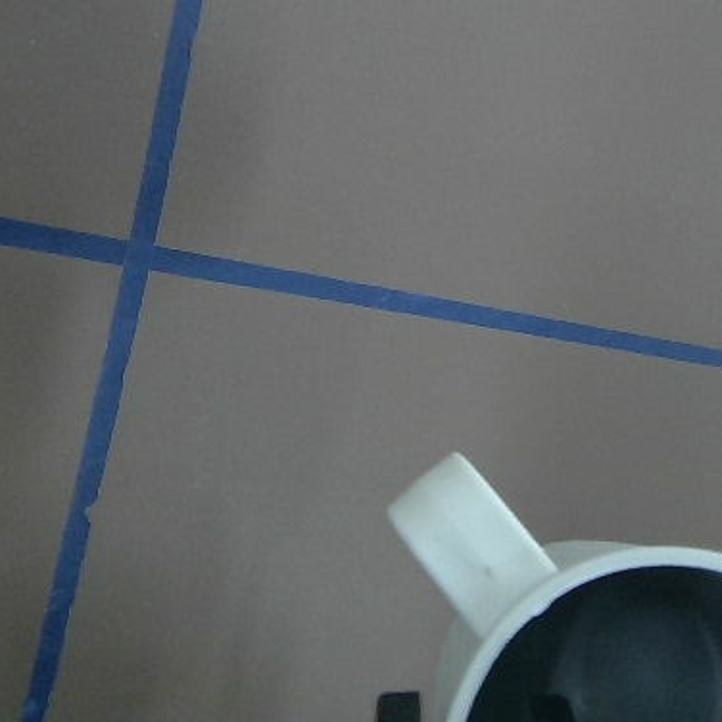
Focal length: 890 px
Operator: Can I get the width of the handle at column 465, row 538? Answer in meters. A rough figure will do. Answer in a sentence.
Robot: Edge to edge, the handle at column 465, row 538 spans 0.02 m.
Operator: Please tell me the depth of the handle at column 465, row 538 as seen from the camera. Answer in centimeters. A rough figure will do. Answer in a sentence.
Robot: From the lens, the handle at column 465, row 538 is about 18 cm away.
